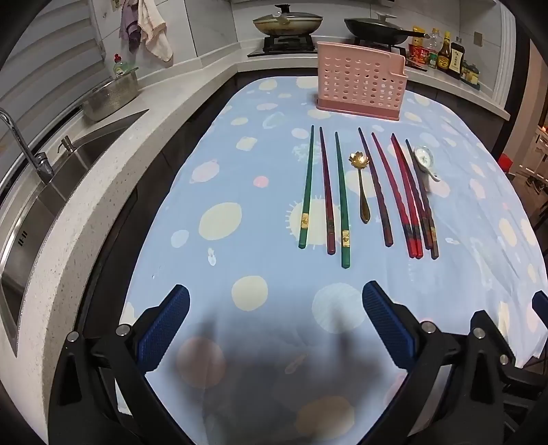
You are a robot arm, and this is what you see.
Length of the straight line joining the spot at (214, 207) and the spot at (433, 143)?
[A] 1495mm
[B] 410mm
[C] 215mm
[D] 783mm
B
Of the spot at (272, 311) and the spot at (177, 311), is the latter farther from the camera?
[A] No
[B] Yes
A
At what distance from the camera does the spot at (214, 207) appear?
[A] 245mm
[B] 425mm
A
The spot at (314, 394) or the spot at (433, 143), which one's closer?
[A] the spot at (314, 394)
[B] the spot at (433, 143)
A
